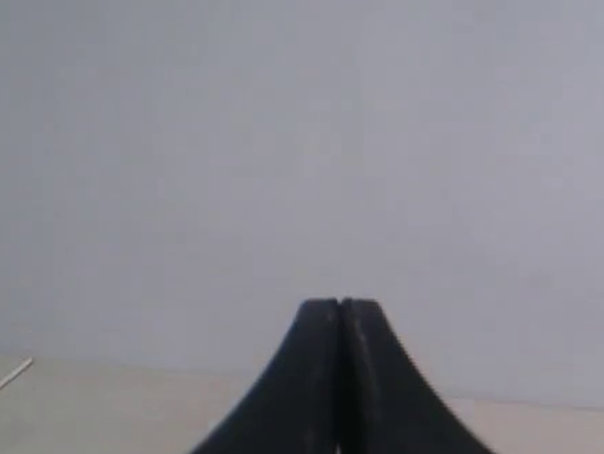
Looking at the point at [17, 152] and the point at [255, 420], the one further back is the point at [17, 152].
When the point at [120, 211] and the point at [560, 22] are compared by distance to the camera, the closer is the point at [560, 22].
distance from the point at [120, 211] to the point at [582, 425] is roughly 49.7 centimetres
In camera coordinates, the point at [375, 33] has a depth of 61.8 centimetres.
